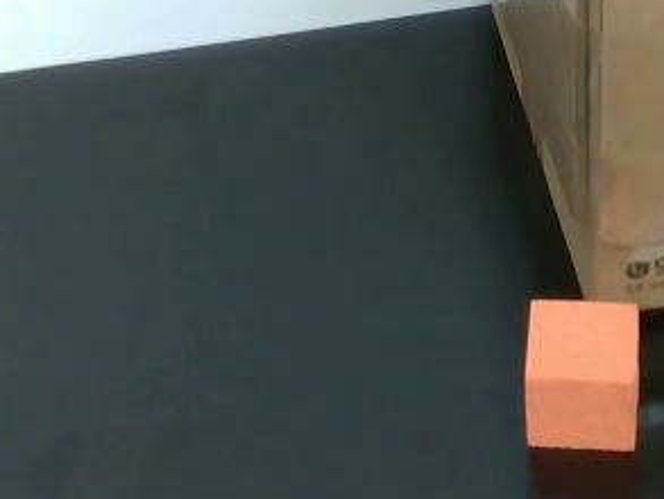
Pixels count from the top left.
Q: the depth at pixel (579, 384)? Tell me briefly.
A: Somewhere near 44.6 centimeters.
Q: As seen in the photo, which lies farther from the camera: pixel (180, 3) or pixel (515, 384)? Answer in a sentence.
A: I'd go with pixel (180, 3).
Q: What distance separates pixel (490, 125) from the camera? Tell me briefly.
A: About 59.8 centimeters from the camera.
